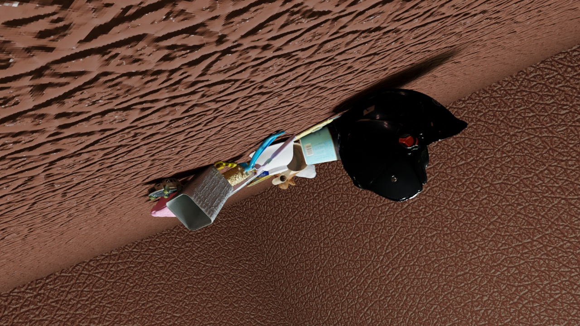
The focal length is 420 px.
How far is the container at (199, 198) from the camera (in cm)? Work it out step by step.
Opposite edges: (179, 221), (224, 177)
True size parallel to the image plane ≈ 14.0 cm
Apparent size = √((224 − 179)² + (221 − 177)²) = 63 px
Distance from the camera = focal length × true size ÷ apparent size = 420 × 14.0 ÷ 63 = 93.3 cm
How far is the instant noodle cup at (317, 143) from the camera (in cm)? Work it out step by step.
Opposite edges: (323, 126), (336, 160)
True size parallel to the image plane ≈ 9.7 cm
Apparent size = √((336 − 323)² + (160 − 126)²) = 36 px
Distance from the camera = focal length × true size ÷ apparent size = 420 × 9.7 ÷ 36 = 113.2 cm
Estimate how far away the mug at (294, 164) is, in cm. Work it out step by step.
Opposite edges: (301, 147), (278, 187)
True size parallel to the image plane ≈ 13.3 cm
Apparent size = √((301 − 278)² + (187 − 147)²) = 46 px
Distance from the camera = focal length × true size ÷ apparent size = 420 × 13.3 ÷ 46 = 121.4 cm
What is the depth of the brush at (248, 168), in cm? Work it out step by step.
Opposite edges: (215, 167), (285, 131)
True size parallel to the image plane ≈ 18.1 cm
Apparent size = √((285 − 215)² + (167 − 131)²) = 79 px
Distance from the camera = focal length × true size ÷ apparent size = 420 × 18.1 ÷ 79 = 96.2 cm
